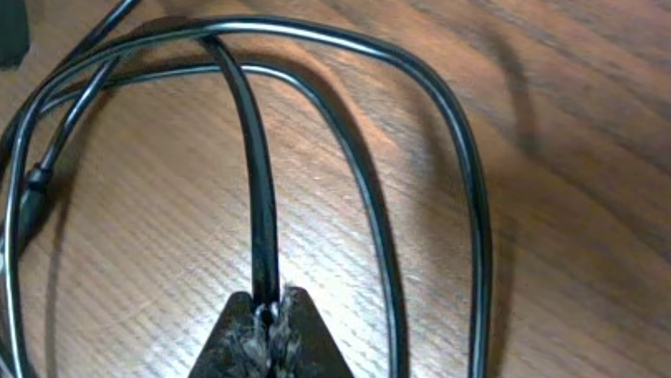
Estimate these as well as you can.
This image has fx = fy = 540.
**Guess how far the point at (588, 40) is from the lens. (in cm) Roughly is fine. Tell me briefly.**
Maybe 15 cm.

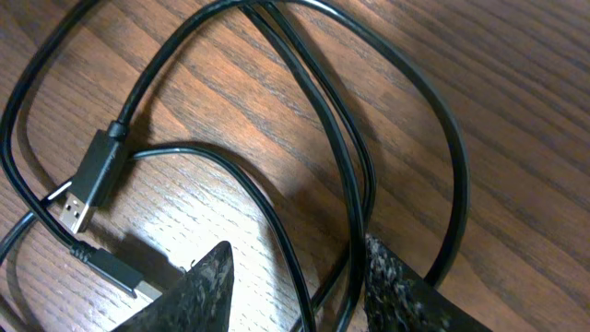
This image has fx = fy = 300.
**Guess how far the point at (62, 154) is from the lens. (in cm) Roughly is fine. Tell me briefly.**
Maybe 13 cm.

